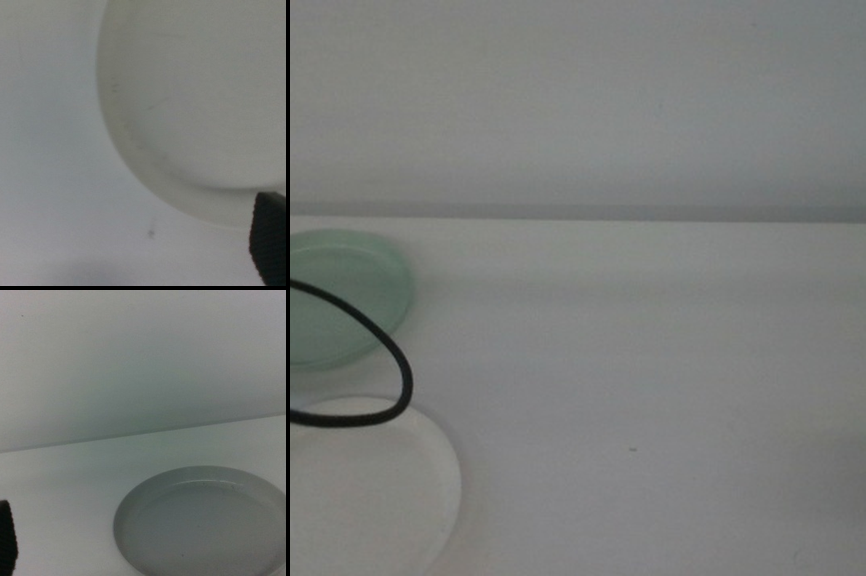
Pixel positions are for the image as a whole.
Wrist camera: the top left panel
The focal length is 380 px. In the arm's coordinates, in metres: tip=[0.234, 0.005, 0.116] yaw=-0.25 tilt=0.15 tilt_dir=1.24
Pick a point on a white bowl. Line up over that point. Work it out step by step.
White bowl: pixel (229, 95)
Going straight down, the gripper lands at: (92, 142)
Error right in the image ≈ 0.081 m
Error up in the image ≈ 0.025 m
Image right, in the arm's axes = (cos(yaw), sin(yaw)) = (cos(-0.25), sin(-0.25)) = (0.969, -0.247)
Image up, in the arm's axes = (-sin(yaw), cos(yaw)) = (0.247, 0.969)
Move = error right · image right + error up · image up = 0.081 · (0.969, -0.247) + 0.025 · (0.247, 0.969) = (0.085, 0.004) m
Target = tip + move = (0.234, 0.005) + (0.085, 0.004) = (0.319, 0.009) m
Distance to move = √(0.085² + 0.004²) = 0.085 m
Lined up before moving (within 0.02 m)? 0.085 ≥ 0.02, so no
